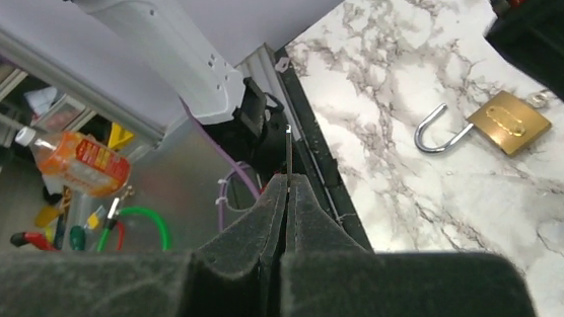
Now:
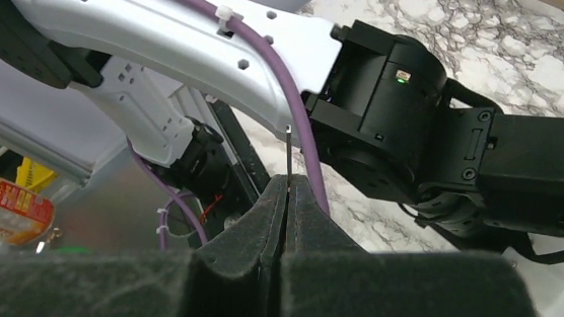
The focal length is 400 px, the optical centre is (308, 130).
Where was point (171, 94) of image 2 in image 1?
[242, 61]
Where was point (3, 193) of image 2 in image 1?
[85, 150]
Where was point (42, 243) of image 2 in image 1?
[117, 199]
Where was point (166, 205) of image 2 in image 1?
[227, 176]
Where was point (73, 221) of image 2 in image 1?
[145, 181]
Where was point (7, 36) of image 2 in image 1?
moved
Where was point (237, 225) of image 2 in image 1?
on the gripper
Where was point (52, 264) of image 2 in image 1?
on the gripper
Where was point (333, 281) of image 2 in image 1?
on the gripper
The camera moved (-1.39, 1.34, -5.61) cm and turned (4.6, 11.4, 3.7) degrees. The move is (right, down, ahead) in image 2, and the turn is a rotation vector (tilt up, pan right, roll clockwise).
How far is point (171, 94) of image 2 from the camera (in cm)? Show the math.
In image 1: (242, 61)
Lens distortion: small
Corrected for the turn = (242, 61) rotated by (-4.6, -11.4, -3.7) degrees = (154, 98)
Parallax in x = 154 - 171 = -17 px
Pixels from centre = 154 - 308 = -154 px
Depth = (focal length * move right - pixels from centre * move ahead) / parallax = (400 * (-1.39) - (-154) * (-5.61)) / (-17) = (-556 - 863.94) / (-17) = -1419.94 / (-17) = 83.5 cm
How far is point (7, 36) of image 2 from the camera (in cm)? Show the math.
In image 1: it moved, so can't triangulate
Depth ~ 24.1 cm
